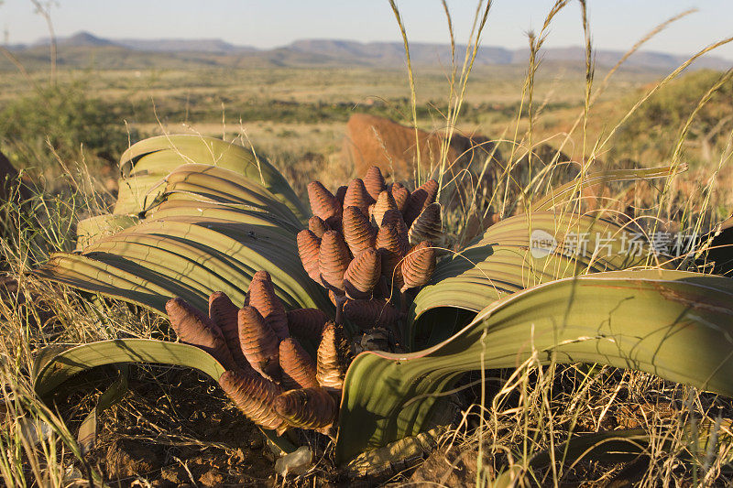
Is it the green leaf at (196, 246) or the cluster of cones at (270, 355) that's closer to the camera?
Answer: The cluster of cones
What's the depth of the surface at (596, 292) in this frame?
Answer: Around 0.477 metres
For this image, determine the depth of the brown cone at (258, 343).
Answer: Around 0.541 metres
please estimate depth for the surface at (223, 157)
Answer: Around 0.930 metres
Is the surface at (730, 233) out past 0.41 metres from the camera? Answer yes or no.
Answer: Yes
